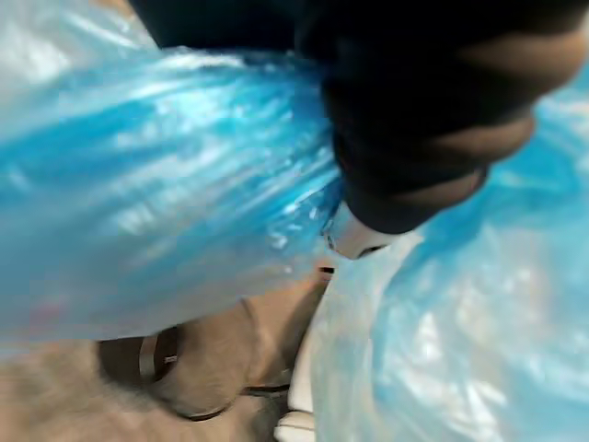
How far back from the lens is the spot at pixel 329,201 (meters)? 0.085 meters
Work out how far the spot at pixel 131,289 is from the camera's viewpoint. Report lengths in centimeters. 9.1 centimeters
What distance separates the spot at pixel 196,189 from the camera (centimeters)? 7.1 centimeters
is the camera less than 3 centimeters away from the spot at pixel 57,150 No
